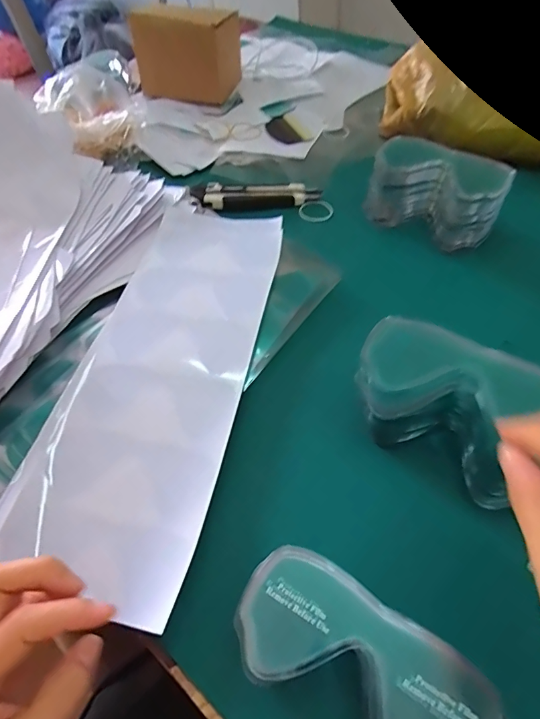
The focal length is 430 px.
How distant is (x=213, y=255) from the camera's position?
458mm

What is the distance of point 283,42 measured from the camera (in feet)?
2.518

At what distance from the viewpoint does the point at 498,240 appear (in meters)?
0.475

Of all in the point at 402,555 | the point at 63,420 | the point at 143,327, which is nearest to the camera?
the point at 402,555

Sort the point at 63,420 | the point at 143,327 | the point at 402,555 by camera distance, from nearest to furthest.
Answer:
the point at 402,555 → the point at 63,420 → the point at 143,327

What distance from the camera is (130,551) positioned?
0.976 feet

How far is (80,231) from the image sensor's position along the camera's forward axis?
0.499 meters

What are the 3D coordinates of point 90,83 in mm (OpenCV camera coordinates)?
(-256, -393, 607)

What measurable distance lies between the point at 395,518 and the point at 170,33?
0.682 metres

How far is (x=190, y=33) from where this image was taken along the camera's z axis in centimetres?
60.5

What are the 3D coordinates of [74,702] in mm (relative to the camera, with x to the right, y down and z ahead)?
(-99, 173, 215)

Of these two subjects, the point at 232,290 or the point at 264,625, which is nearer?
the point at 264,625

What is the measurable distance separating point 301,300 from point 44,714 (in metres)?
0.347

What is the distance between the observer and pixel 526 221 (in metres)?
0.476

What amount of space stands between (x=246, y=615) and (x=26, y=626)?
0.370 feet

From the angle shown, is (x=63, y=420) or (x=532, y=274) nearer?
(x=63, y=420)

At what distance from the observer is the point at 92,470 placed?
0.331 metres

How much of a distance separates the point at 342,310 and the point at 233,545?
234 millimetres

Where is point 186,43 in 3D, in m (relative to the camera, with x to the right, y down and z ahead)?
(-0.121, -0.459, 0.620)

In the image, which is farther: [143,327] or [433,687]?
[143,327]

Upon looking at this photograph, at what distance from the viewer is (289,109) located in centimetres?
66.0

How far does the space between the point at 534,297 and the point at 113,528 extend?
468 millimetres

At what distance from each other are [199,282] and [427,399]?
0.259m
